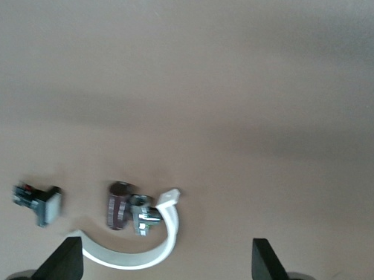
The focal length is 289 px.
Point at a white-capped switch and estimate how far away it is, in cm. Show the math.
Position in the image: (41, 202)
Opposite edges: (15, 203), (61, 207)
Apparent size = √((61 − 15)² + (207 − 203)²) = 46 px
Physical size ≈ 6.2 cm
Depth = focal length × physical size / apparent size = 289 × 6.2 / 46 = 39.0 cm
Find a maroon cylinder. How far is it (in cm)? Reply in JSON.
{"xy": [118, 205], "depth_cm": 36.7}
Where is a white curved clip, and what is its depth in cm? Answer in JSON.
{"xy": [137, 261], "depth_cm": 43.0}
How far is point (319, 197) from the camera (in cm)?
35.9
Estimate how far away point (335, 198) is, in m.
0.358
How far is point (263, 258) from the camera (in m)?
0.127
